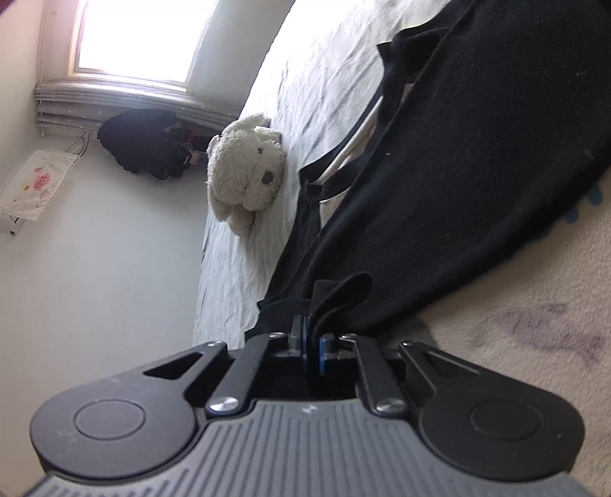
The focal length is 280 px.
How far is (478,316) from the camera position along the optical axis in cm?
11.4

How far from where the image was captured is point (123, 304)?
159.7 centimetres

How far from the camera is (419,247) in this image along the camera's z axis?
0.497 ft

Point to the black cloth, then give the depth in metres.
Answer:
[339,301], 0.119 metres

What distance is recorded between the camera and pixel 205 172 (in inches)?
100.03

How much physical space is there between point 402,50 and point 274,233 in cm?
29.7

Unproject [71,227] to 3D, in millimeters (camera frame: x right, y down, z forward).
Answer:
(-1817, -202, 1626)

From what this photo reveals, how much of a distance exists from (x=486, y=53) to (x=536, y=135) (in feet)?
0.216

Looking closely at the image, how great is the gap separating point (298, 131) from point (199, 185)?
2274 millimetres

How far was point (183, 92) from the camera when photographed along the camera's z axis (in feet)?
6.873

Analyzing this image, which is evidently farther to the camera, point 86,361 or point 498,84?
point 86,361

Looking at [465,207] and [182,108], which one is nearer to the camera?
[465,207]

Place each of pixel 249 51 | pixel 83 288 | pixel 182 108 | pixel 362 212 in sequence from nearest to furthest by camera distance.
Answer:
pixel 362 212 → pixel 83 288 → pixel 249 51 → pixel 182 108

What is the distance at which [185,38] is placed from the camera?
176.7cm

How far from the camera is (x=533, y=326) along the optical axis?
0.087 meters

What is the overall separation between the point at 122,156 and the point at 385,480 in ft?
9.178

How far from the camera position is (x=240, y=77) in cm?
206.0

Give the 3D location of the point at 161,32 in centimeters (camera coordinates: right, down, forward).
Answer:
(-127.0, -192.2, 165.7)
